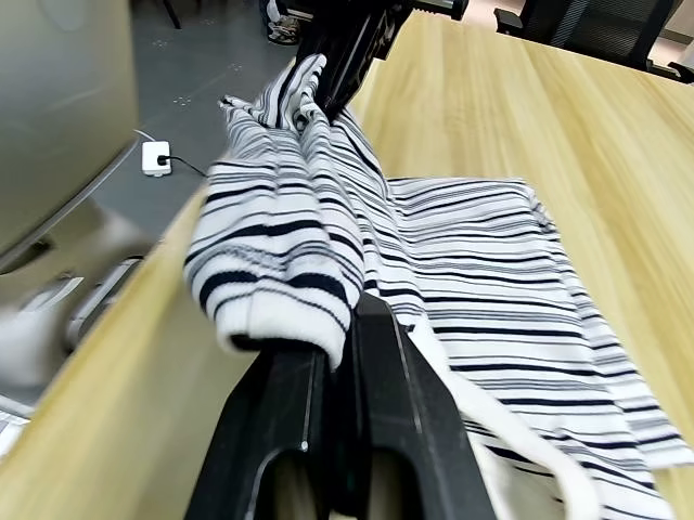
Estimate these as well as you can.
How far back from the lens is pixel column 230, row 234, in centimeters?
8.1 cm
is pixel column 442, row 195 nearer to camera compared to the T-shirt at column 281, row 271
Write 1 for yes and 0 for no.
0
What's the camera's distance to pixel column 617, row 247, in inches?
10.7 in
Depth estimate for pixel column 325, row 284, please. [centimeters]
6.8 cm
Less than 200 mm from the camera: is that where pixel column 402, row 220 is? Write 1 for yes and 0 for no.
0
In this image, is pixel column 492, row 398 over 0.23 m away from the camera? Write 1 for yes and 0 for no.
0
